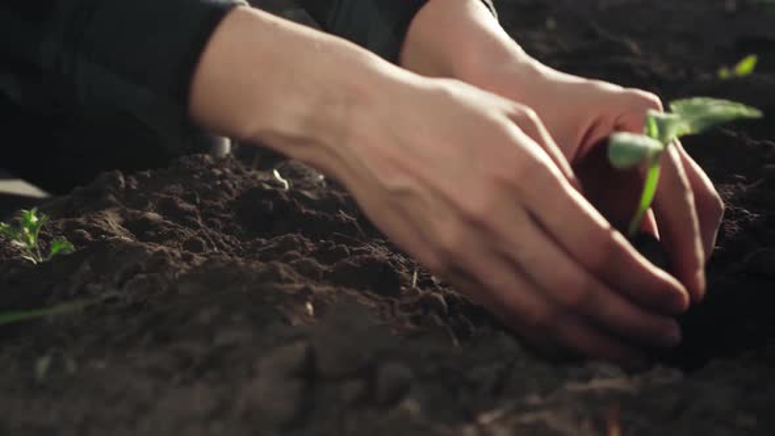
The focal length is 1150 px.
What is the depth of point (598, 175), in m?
0.541
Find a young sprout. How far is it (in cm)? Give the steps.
Position in the image: (665, 137)
Edges: (619, 168), (725, 100)
Span in pixels = sqrt((725 - 619)^2 + (168 - 100)^2) = 126 px
Actual span: about 5.3 cm
Depth = focal length * actual span / span in pixels = 1150 * 5.3 / 126 = 48.4 cm
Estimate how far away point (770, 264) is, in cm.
54.9
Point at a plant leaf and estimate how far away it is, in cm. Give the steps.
Position in the image: (709, 113)
Edges: (674, 113), (759, 110)
Span in pixels = sqrt((759 - 674)^2 + (113 - 110)^2) = 85 px
Actual span: about 3.6 cm
Depth = focal length * actual span / span in pixels = 1150 * 3.6 / 85 = 48.7 cm
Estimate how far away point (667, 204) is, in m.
0.494
